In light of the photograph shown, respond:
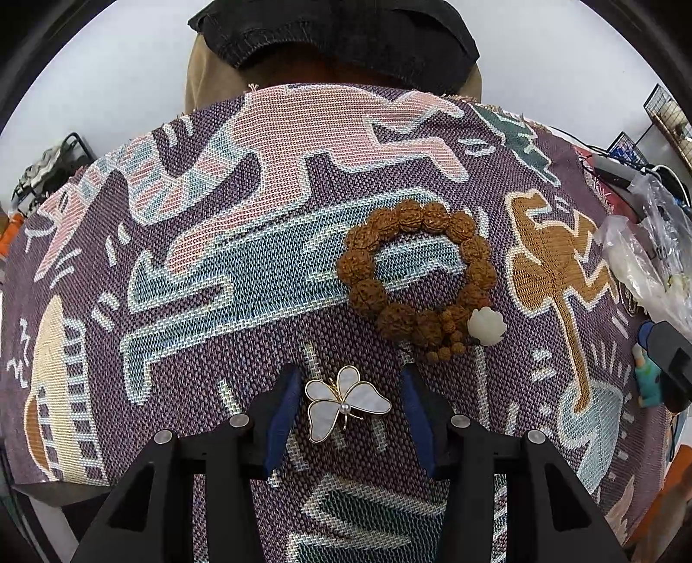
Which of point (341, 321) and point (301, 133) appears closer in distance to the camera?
point (341, 321)

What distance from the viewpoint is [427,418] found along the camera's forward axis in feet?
0.26

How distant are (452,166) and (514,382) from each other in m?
0.17

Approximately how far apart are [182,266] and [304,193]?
90mm

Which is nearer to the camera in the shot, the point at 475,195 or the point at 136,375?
the point at 136,375

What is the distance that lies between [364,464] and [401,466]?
19mm

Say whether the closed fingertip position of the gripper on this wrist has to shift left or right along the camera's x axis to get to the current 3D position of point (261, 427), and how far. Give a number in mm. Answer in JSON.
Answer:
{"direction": "left", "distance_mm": 28}

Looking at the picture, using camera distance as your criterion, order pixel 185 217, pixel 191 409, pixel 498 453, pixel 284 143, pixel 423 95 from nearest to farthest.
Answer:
pixel 498 453
pixel 191 409
pixel 185 217
pixel 284 143
pixel 423 95

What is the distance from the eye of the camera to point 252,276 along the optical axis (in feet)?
0.46

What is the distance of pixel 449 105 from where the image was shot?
0.20 m

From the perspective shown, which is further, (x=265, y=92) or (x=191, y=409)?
(x=265, y=92)

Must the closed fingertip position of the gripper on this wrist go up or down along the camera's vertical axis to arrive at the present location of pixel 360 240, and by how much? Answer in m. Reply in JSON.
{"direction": "up", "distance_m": 0.066}

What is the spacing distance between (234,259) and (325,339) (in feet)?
0.23

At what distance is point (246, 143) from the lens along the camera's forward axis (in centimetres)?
16.8

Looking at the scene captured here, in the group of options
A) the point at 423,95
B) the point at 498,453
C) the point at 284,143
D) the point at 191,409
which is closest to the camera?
the point at 498,453

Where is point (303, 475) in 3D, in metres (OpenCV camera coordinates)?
(-0.022, 0.085, 0.109)

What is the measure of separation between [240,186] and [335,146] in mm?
80

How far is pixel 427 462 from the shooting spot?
0.07m

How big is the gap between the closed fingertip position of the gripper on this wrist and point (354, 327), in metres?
0.02

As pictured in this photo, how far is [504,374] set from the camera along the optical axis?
0.14 metres

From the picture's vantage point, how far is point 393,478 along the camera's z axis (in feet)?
0.37

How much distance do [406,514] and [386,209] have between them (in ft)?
0.56

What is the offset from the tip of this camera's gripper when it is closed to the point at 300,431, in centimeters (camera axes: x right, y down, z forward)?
(-2.3, 2.9, -1.3)

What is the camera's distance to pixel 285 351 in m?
0.13

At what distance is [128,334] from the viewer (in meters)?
0.12

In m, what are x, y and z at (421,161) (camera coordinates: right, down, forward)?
(0.058, -0.111, 0.186)

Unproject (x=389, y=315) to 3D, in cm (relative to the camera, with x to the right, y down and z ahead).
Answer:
(1.9, 0.6, 12.2)
